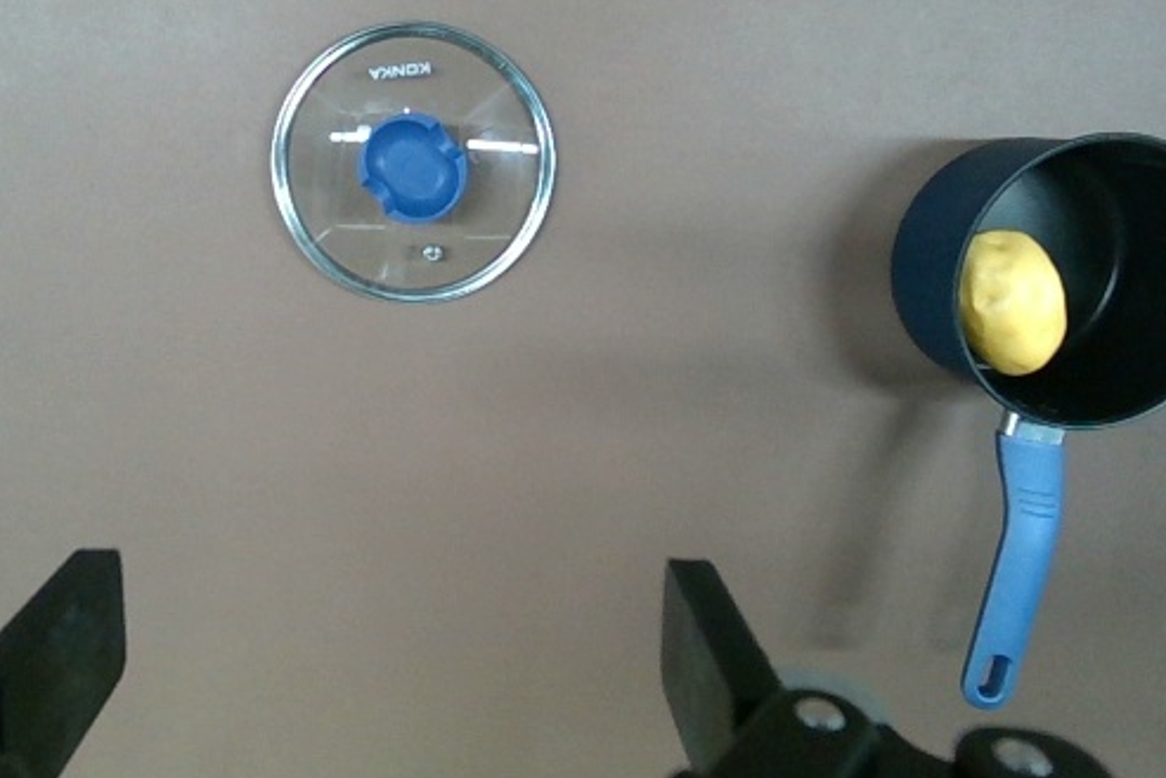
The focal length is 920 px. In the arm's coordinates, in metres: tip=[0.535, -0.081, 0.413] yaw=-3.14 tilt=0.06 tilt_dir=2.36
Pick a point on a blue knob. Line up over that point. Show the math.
Blue knob: pixel (410, 171)
Where the gripper would land: (409, 277)
Offset right in the image ≈ 0.003 m
Offset up in the image ≈ 0.068 m
Image right, in the arm's axes = (cos(yaw), sin(yaw)) = (cos(-3.14), sin(-3.14)) = (-1.000, -0.002)
Image up, in the arm's axes = (-sin(yaw), cos(yaw)) = (0.002, -1.000)
Move = offset right × image right + offset up × image up = 0.003 × (-1.000, -0.002) + 0.068 × (0.002, -1.000) = (-0.003, -0.068) m
Goal = tip + move = (0.535, -0.081) + (-0.003, -0.068) = (0.532, -0.149) m
Length of the move = √((-0.003)² + (-0.068)²) = 0.068 m
Lined up already (within 0.02 m)? 0.068 ≥ 0.02, so no
